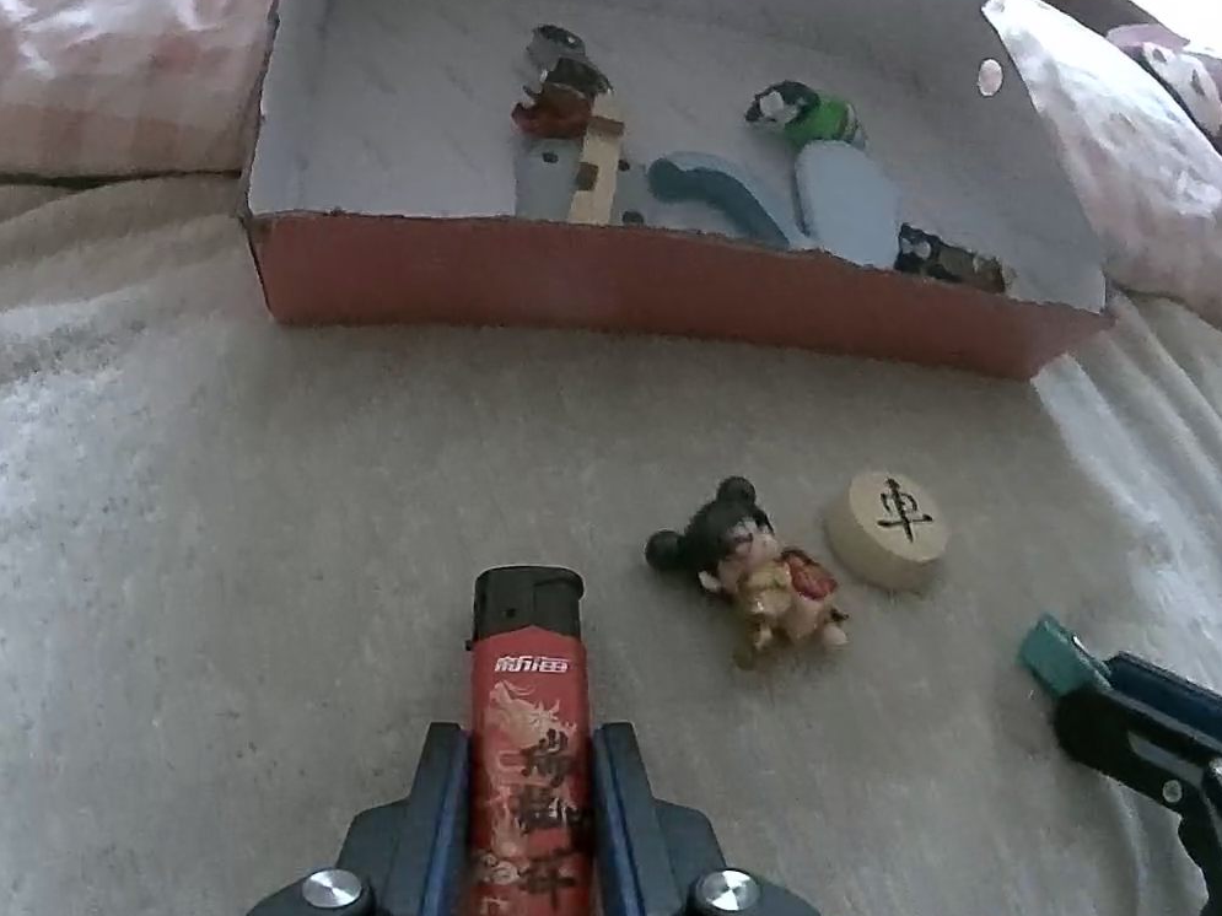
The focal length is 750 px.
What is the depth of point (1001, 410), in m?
0.225
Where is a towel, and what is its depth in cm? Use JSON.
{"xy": [140, 527], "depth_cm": 15.0}
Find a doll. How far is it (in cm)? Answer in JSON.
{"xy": [762, 574], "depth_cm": 14.2}
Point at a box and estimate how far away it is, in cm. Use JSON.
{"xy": [633, 297], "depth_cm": 19.1}
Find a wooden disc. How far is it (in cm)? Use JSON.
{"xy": [892, 527], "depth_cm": 16.4}
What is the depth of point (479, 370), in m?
0.192
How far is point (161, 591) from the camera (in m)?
0.142
